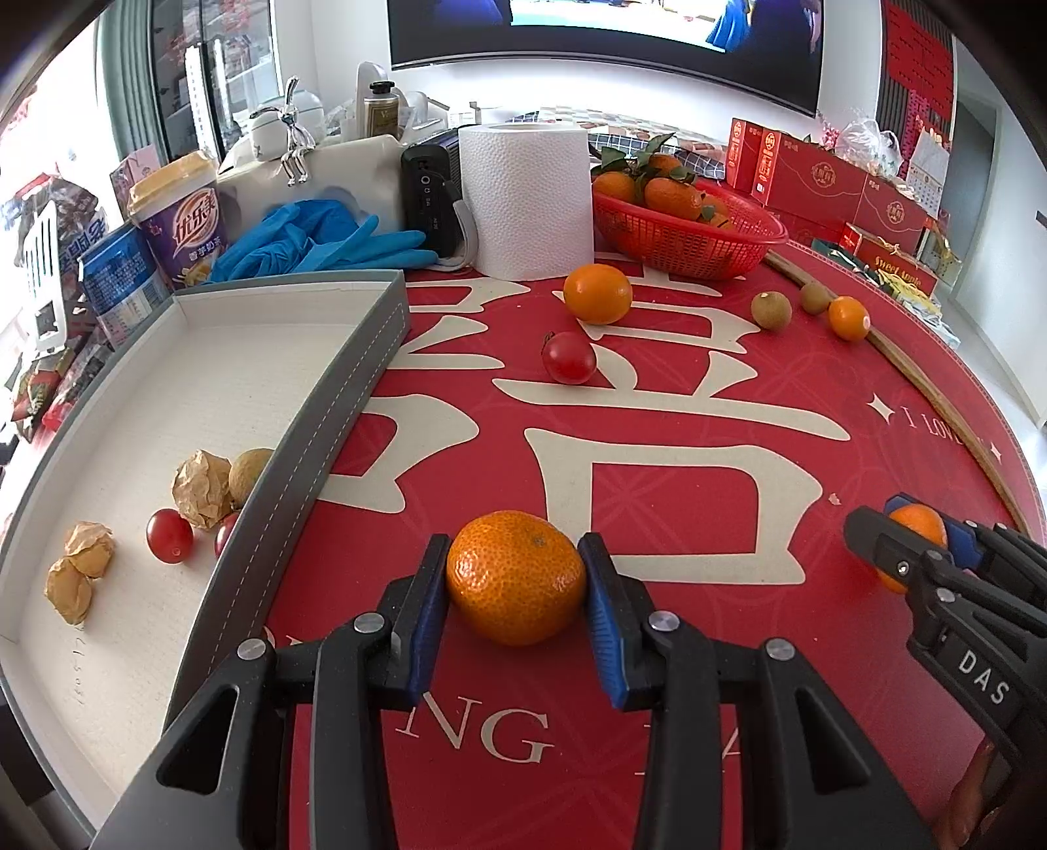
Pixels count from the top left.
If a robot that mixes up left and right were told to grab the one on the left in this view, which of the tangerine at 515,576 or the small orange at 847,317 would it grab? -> the small orange
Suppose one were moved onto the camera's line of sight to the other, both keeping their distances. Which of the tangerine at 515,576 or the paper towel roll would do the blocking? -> the tangerine
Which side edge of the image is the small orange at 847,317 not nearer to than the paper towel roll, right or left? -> left
